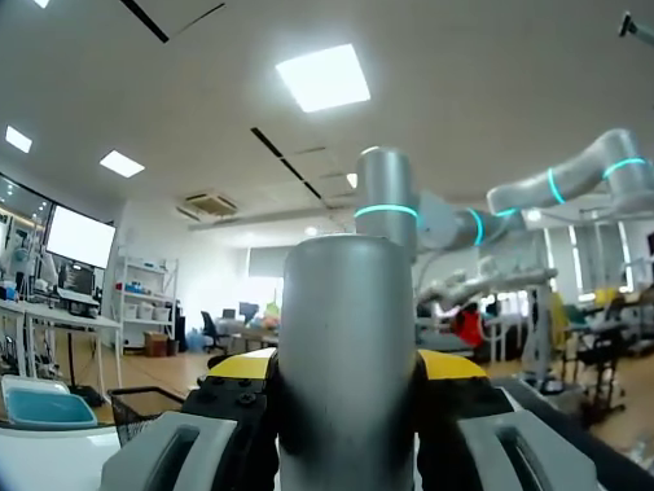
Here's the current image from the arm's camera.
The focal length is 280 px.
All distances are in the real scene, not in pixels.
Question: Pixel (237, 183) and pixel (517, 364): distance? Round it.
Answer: About 483 cm, straight-line.

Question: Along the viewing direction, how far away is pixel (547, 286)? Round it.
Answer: Looks like 168 cm.

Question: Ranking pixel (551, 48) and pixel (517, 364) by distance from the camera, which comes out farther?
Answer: The more distant is pixel (517, 364).

